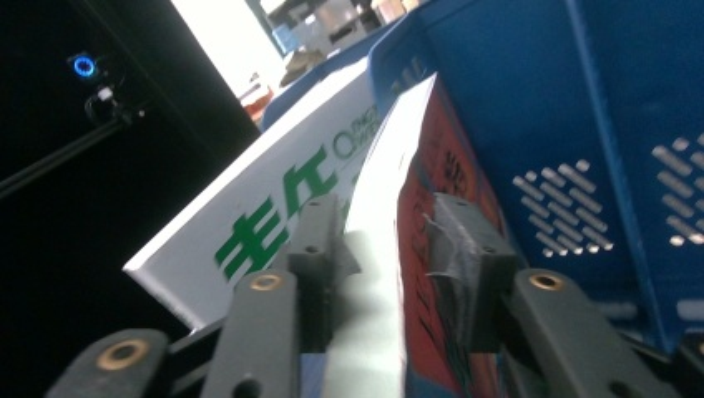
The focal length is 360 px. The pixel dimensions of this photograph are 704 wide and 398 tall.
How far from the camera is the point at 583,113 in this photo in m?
0.220

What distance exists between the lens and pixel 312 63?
1.843 meters

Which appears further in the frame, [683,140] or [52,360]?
[52,360]

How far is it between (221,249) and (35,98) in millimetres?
1410

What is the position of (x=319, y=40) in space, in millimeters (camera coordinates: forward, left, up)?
(4536, 402, 2002)

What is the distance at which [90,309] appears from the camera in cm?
111.6

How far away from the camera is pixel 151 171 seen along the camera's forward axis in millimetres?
1372

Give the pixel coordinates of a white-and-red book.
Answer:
(415, 206)

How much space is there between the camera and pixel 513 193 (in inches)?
10.71

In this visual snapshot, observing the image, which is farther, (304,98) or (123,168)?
(123,168)

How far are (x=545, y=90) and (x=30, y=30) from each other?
5.097 feet

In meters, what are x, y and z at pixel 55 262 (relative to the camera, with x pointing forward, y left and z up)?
(1.078, 0.891, -0.192)

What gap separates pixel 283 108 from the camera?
228 millimetres

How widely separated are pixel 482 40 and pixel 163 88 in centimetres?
143.4

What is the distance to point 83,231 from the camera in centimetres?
115.6

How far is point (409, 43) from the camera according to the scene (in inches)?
8.14

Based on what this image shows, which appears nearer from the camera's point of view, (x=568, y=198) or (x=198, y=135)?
(x=568, y=198)

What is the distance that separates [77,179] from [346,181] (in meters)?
1.326
